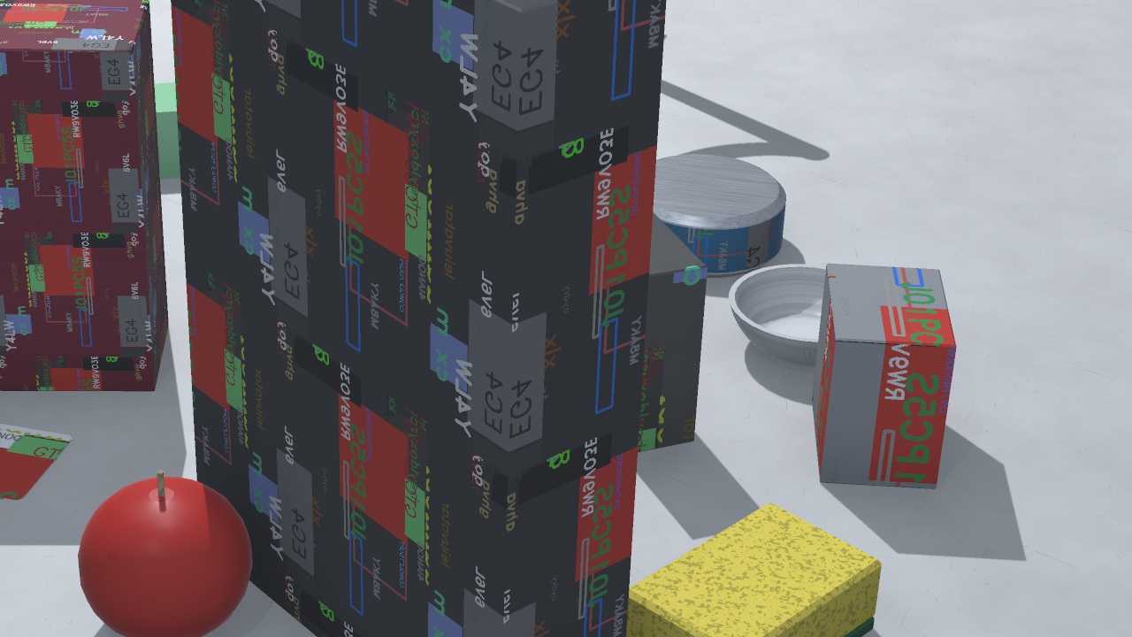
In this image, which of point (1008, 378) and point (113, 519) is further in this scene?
point (1008, 378)

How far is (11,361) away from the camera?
3.256ft

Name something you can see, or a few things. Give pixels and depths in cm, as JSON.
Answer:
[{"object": "can", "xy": [721, 211], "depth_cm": 111.4}]

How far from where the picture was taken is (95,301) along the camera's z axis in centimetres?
98.0

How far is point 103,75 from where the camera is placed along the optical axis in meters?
0.93

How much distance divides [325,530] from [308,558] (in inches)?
0.90

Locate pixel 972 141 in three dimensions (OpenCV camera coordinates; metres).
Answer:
(0.241, -0.105, 1.287)

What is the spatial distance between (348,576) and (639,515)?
0.537ft

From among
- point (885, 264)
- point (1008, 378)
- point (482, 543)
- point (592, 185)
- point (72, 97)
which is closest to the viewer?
point (592, 185)

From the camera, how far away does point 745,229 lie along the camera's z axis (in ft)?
3.64

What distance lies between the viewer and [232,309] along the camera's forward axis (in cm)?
82.1

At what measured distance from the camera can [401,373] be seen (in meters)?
0.74

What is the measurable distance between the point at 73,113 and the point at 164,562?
229mm

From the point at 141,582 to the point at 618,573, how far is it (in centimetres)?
18.0

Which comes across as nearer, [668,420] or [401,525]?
[401,525]

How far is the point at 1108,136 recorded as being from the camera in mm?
1302

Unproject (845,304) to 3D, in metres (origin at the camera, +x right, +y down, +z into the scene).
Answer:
(0.122, -0.006, 0.949)

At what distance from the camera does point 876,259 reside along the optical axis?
3.771 feet
